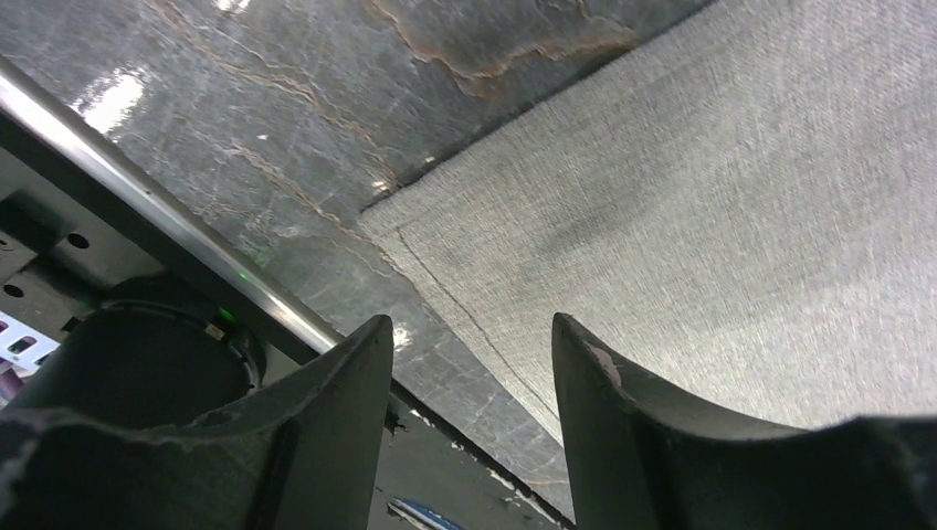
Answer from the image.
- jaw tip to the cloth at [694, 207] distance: 86 millimetres
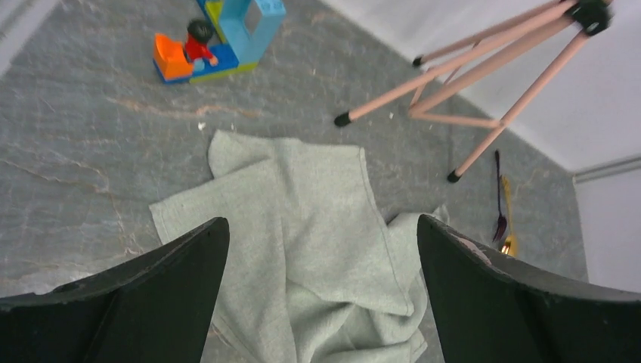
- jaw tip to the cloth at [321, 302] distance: 296 millimetres
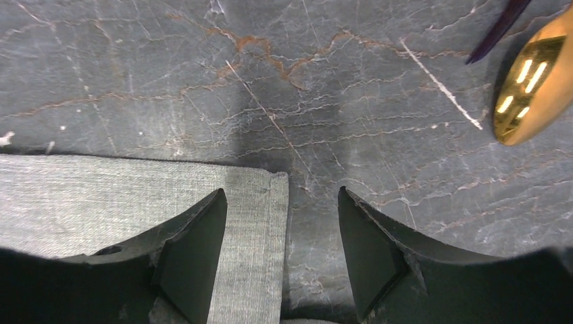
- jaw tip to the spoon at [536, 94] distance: 138 millimetres
